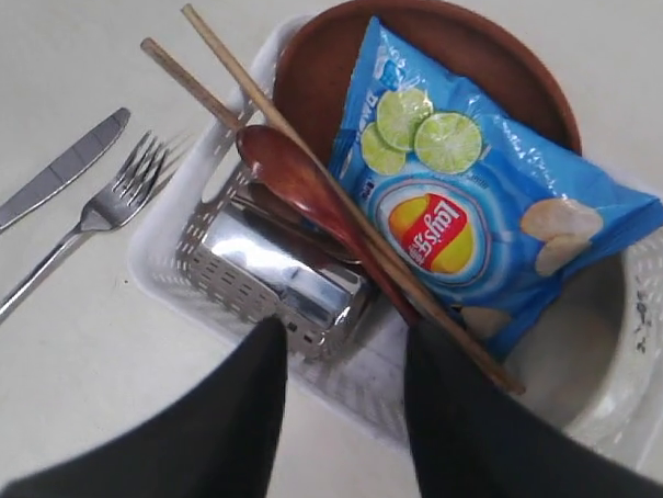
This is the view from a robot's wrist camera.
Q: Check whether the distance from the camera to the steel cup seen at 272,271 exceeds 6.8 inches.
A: yes
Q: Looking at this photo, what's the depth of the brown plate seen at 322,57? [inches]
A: About 9.6 inches.
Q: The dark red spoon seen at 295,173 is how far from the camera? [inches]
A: The dark red spoon seen at 295,173 sits about 8.6 inches away.
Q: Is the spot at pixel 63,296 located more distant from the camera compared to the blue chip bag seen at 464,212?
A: yes
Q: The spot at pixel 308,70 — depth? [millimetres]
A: 253 millimetres from the camera.
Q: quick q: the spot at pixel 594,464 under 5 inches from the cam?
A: yes
